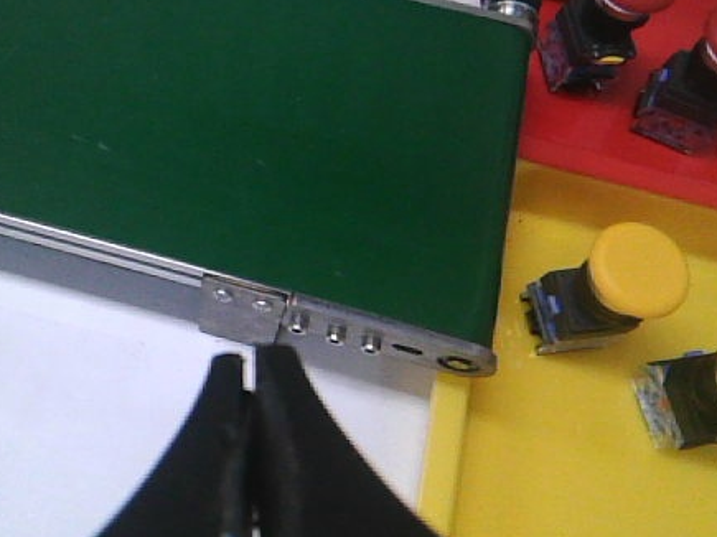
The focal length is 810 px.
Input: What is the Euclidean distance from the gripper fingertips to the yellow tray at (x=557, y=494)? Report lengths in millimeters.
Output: roughly 278 millimeters
